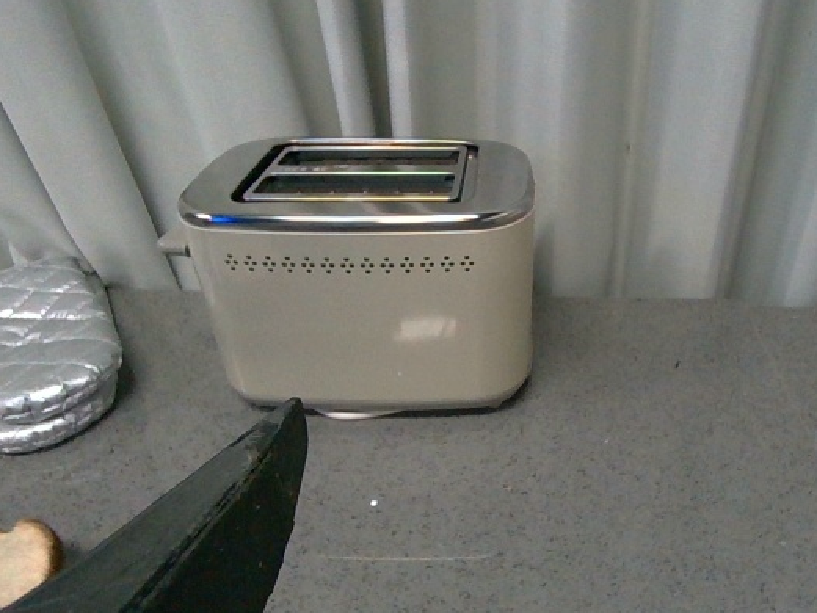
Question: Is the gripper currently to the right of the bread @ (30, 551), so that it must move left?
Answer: yes

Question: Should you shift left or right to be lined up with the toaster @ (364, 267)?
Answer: left

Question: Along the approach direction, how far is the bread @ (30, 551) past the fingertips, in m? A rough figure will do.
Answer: approximately 0.16 metres

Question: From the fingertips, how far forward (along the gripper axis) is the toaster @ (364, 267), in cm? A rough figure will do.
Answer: approximately 29 centimetres

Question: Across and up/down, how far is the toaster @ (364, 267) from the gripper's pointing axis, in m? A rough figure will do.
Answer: 0.10 metres left; 0.13 metres down

